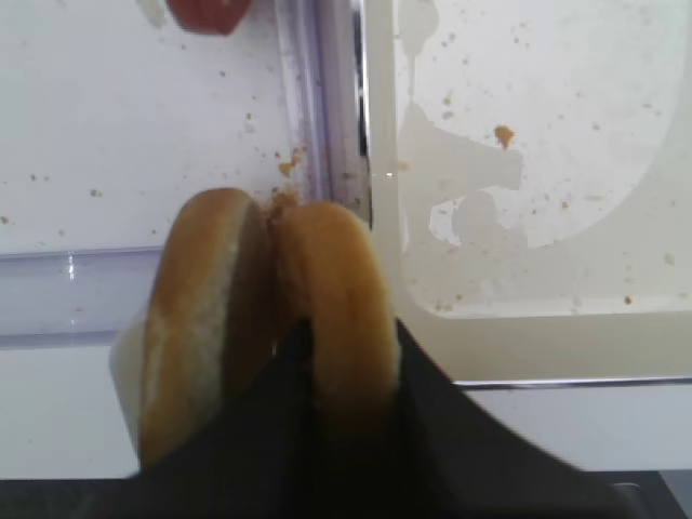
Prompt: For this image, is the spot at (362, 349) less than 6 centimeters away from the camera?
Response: nope

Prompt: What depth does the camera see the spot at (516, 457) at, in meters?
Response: about 0.065 meters

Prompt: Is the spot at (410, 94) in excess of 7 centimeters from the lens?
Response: yep

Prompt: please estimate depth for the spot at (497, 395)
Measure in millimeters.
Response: about 194 millimeters

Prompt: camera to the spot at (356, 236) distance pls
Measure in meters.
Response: about 0.099 meters

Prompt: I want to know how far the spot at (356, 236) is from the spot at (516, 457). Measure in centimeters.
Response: about 4.8 centimeters

